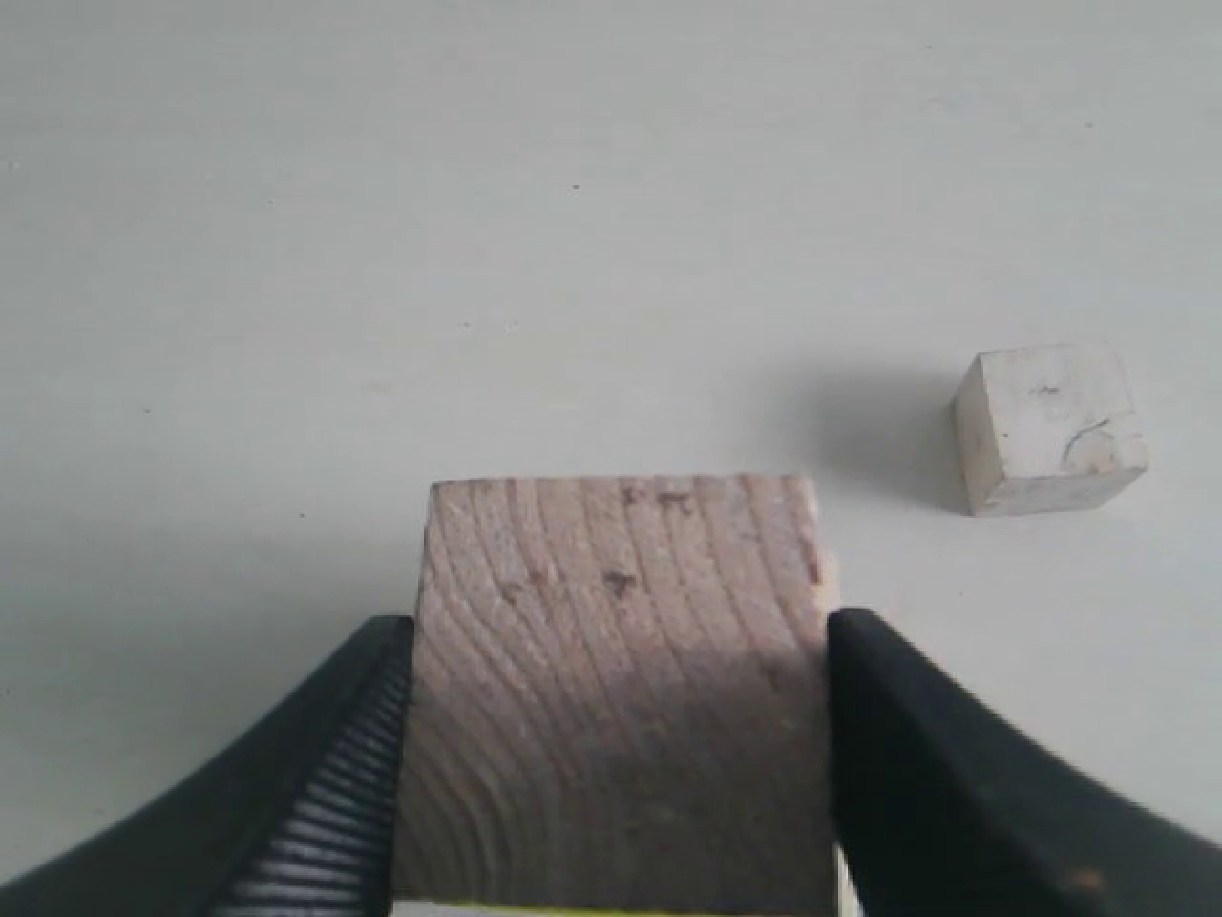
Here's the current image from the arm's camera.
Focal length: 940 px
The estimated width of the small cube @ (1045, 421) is 5.1 cm.
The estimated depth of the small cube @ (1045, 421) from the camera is 27.0 cm.
